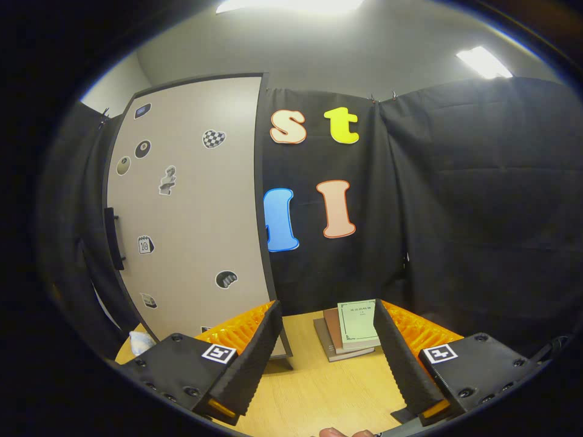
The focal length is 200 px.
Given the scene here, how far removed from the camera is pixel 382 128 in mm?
826

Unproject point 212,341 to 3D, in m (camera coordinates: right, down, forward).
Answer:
(-0.050, 0.077, 0.083)

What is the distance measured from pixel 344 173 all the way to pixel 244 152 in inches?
29.32

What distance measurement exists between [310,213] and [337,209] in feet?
0.47

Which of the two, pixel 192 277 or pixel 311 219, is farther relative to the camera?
pixel 311 219

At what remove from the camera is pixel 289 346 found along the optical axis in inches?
16.52

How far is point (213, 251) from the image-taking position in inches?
14.08

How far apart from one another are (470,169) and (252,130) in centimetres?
71.4

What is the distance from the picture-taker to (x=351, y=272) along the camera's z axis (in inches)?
37.54

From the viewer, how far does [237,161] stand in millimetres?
350

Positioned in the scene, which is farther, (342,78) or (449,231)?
(342,78)

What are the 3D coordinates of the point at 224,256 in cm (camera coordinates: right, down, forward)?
(-13.4, 8.2, 36.2)

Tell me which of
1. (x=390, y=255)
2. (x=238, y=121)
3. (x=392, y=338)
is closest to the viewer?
(x=392, y=338)

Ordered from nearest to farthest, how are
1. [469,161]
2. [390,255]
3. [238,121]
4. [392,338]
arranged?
1. [392,338]
2. [238,121]
3. [469,161]
4. [390,255]

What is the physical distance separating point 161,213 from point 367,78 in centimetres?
144.3

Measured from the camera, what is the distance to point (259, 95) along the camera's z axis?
0.34 meters

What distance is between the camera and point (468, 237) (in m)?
0.47

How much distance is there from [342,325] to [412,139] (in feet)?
3.00

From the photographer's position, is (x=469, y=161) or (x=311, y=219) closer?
(x=469, y=161)

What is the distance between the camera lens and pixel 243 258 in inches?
14.52

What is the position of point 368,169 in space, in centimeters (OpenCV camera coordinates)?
(38.7, -29.1, 91.9)

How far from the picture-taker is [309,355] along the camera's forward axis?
52.4 centimetres

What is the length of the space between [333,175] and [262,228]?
28.91 inches
